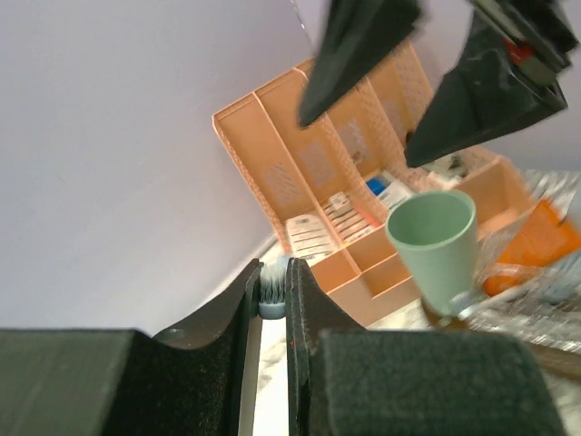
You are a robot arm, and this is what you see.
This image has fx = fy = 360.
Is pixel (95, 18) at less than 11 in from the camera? No
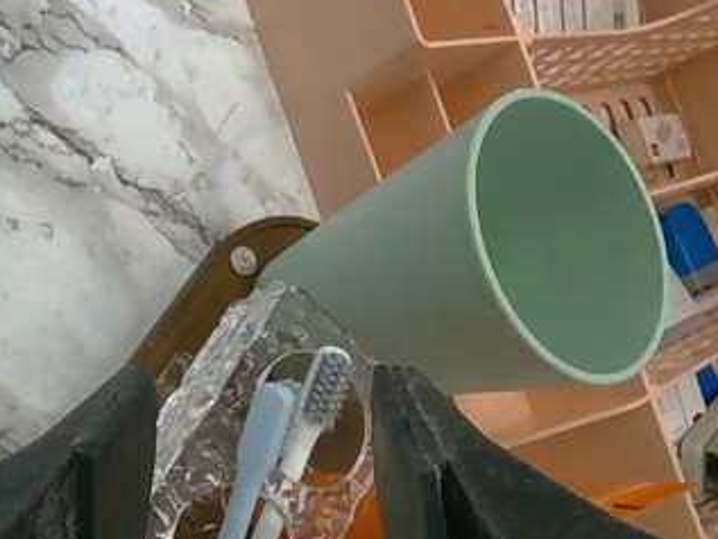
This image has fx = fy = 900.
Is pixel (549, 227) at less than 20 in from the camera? Yes
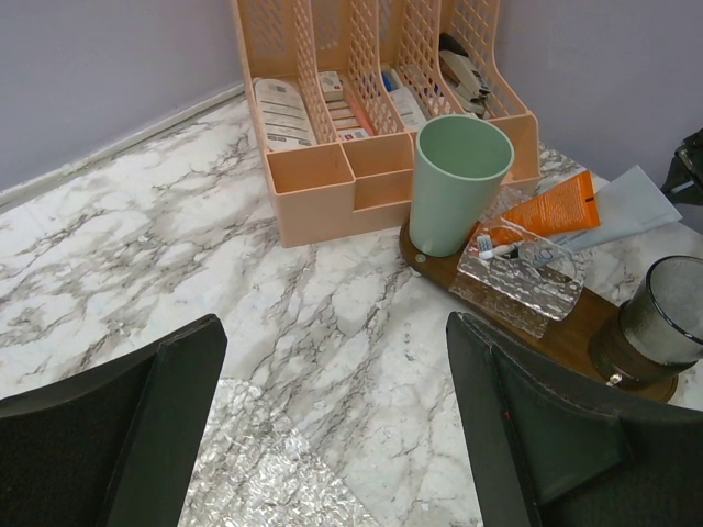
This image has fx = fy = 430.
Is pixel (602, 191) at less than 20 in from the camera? Yes
